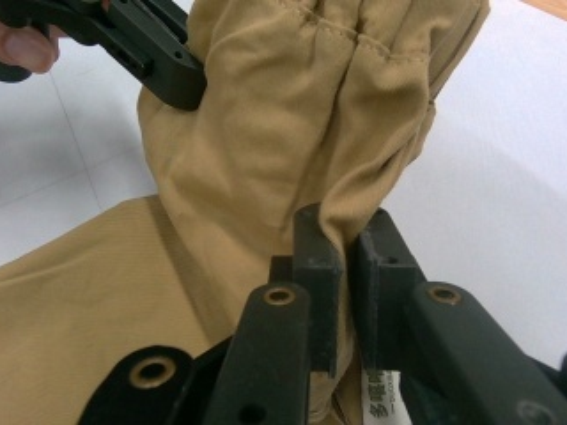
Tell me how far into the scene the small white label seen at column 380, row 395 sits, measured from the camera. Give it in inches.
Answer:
3.5 inches
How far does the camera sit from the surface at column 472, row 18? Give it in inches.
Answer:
3.3 inches
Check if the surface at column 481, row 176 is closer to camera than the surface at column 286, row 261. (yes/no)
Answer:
no
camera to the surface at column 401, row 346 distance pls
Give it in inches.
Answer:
3.0 inches
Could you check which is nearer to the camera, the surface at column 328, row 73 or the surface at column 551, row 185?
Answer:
the surface at column 328, row 73
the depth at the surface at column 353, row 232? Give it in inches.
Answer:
3.7 inches
